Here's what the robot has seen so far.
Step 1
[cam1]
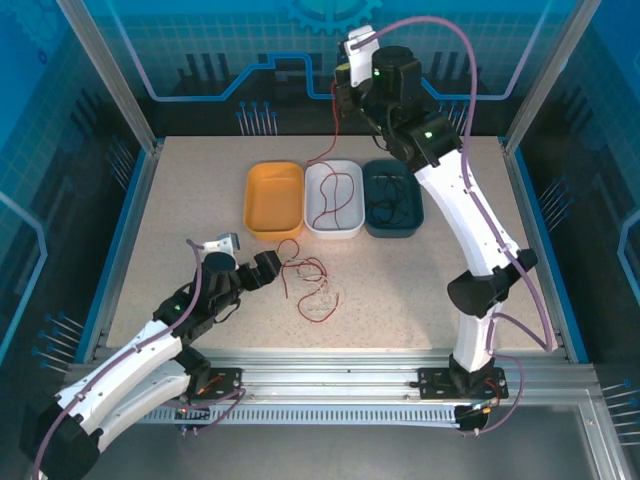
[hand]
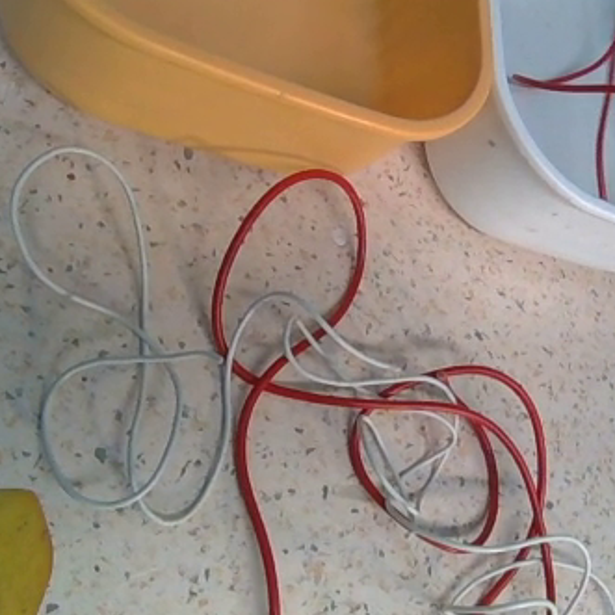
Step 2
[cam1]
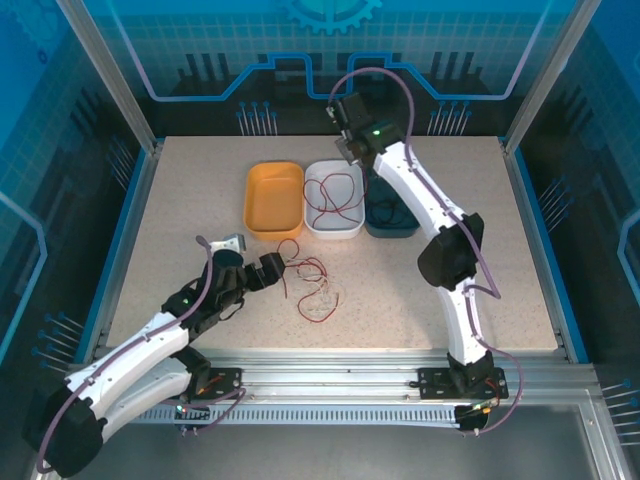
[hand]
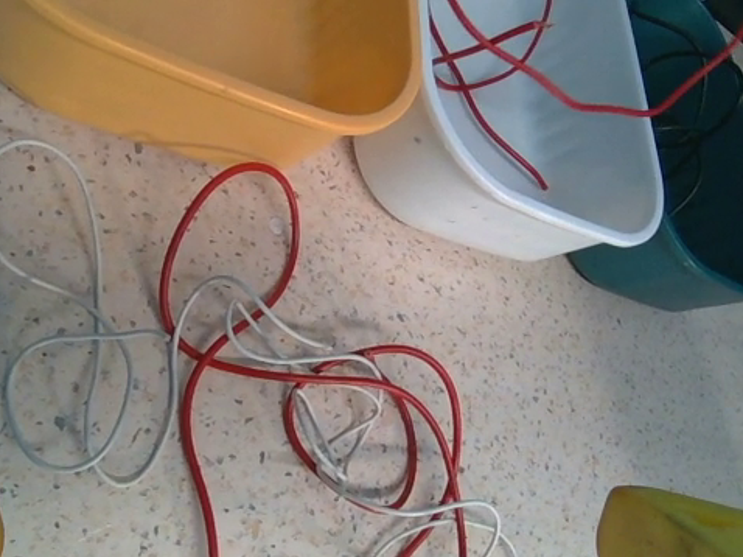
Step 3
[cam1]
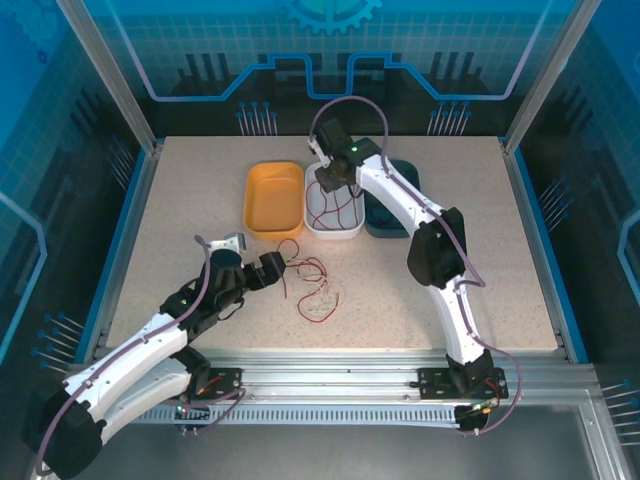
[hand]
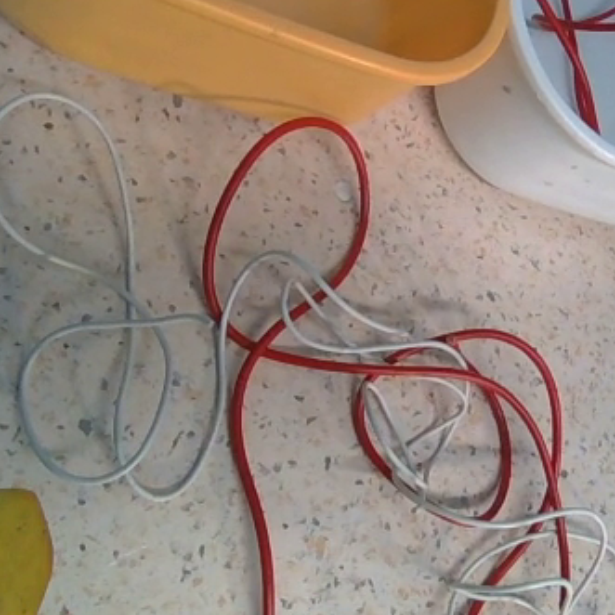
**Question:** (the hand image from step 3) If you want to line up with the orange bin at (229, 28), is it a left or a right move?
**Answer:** I'd say left.

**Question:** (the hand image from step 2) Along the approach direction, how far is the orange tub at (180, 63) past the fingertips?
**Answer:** Approx. 111 mm.

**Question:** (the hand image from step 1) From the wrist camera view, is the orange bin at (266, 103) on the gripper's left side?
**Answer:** yes

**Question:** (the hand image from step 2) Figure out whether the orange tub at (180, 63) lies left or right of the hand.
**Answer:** I'm going with left.

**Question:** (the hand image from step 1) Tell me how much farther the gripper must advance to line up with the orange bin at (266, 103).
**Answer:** I'd say 136 mm.

